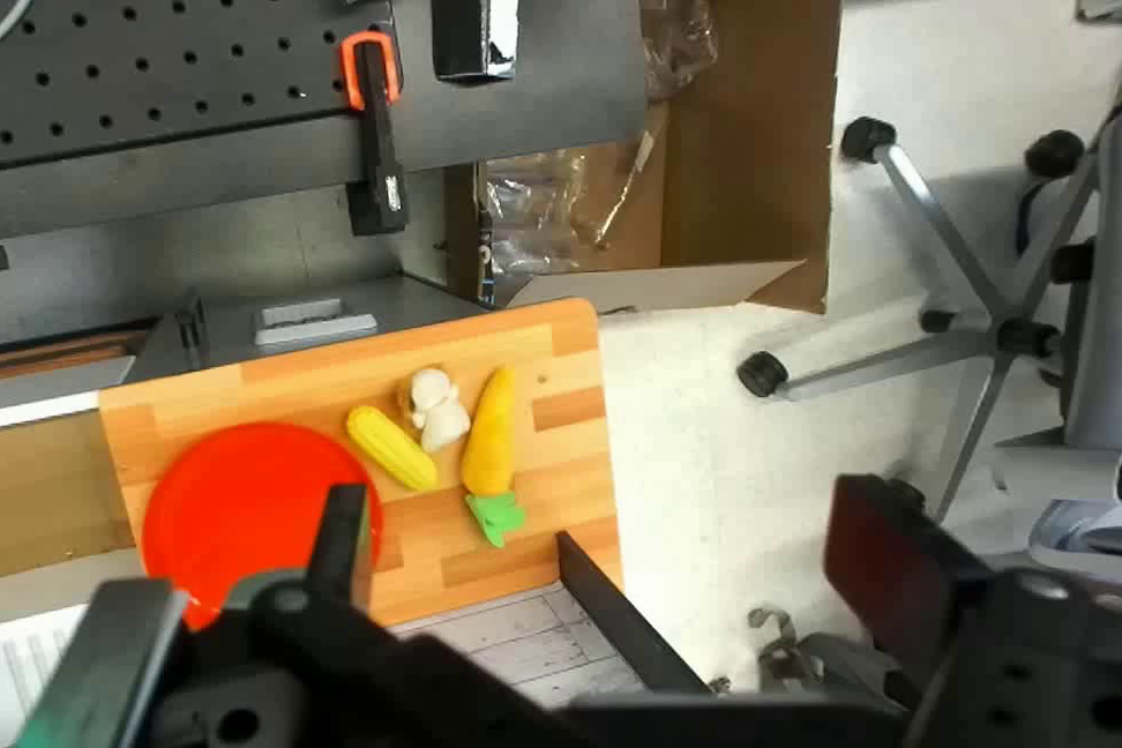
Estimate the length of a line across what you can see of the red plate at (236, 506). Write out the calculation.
Real size ≈ 18.0 cm
Edge pixels: (142, 556), (364, 470)
Apparent size = √((364 - 142)² + (556 - 470)²) = 238 px
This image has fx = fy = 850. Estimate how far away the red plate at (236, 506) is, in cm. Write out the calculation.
Depth = focal length × real size / apparent size = 850 × 18.0 / 238 = 64.3 cm
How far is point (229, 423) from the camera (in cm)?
64.5
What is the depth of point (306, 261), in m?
1.192
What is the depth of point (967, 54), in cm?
134.6
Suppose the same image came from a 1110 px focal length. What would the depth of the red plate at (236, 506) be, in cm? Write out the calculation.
Depth = focal length × real size / apparent size = 1110 × 18.0 / 238 = 83.9 cm
